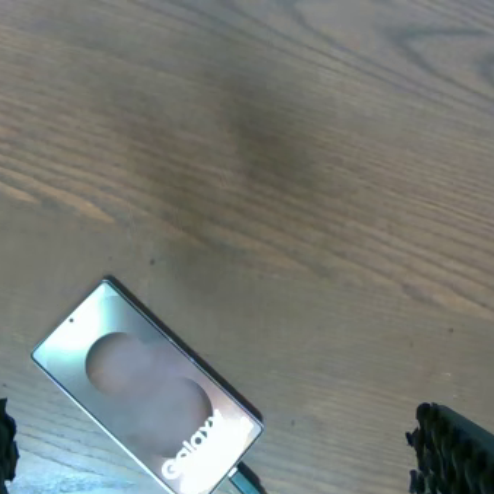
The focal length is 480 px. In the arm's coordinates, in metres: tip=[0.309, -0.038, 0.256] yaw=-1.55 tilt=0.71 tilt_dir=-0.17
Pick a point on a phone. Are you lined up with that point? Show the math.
Phone: at (121, 365)
Spot straight below the gripper: (163, 393)
Offset right in the image ≈ -0.032 m
Offset up in the image ≈ 0.020 m
Image right, in the arm's axes = (cos(yaw), sin(yaw)) = (cos(-1.55), sin(-1.55)) = (0.021, -1.000)
Image up, in the arm's axes = (-sin(yaw), cos(yaw)) = (1.000, 0.021)
Move = offset right × image right + offset up × image up = -0.032 × (0.021, -1.000) + 0.020 × (1.000, 0.021) = (0.019, 0.032) m
New position = tip + move = (0.309, -0.038) + (0.019, 0.032) = (0.328, -0.006) m
Distance to move = √(0.019² + 0.032²) = 0.037 m
Lined up (within 0.02 m)? 0.037 ≥ 0.02, so no
